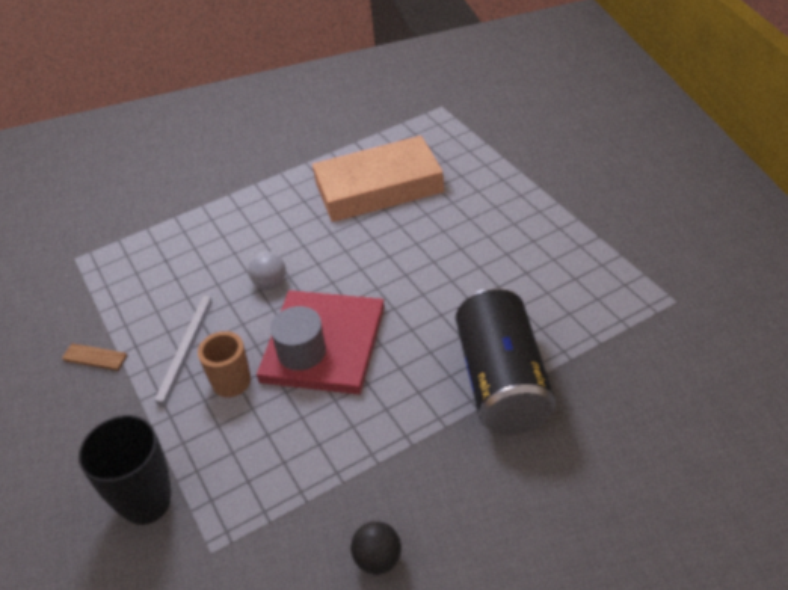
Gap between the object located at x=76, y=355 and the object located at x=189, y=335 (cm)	5
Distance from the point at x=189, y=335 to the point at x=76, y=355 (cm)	12
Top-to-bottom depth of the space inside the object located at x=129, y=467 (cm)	8
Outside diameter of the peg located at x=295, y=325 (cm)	5
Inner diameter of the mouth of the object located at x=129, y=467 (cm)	6
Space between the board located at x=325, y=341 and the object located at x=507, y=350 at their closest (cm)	8
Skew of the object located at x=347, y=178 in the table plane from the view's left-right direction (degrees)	17
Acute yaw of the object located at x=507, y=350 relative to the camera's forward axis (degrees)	2
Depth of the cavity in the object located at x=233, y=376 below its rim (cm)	5
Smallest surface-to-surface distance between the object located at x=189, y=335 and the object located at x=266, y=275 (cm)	4
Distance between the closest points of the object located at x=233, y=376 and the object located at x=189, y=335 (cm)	3
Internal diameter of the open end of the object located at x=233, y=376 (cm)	3
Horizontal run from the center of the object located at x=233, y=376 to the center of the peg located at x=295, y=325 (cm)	7
